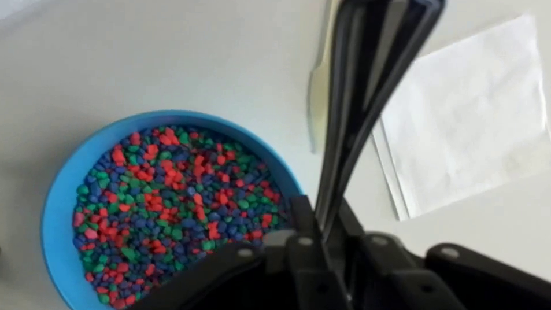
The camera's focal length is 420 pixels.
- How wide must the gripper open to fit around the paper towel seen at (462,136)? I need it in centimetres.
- About 13.1 centimeters
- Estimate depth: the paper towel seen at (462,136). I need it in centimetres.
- About 33.2 centimeters
